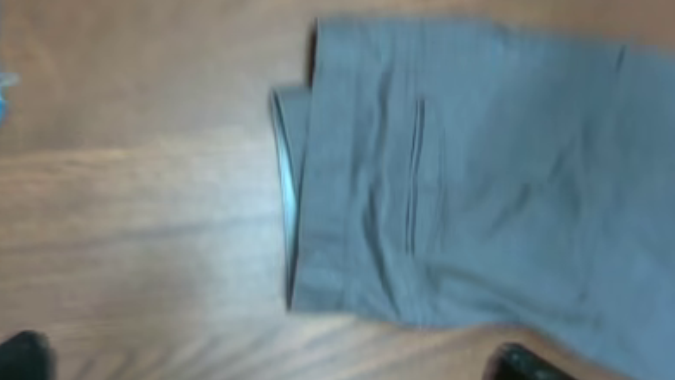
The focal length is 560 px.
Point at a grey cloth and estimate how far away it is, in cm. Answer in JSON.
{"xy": [560, 185], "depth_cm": 49.7}
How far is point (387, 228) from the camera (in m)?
0.466
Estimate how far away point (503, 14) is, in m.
0.527
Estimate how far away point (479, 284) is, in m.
0.468
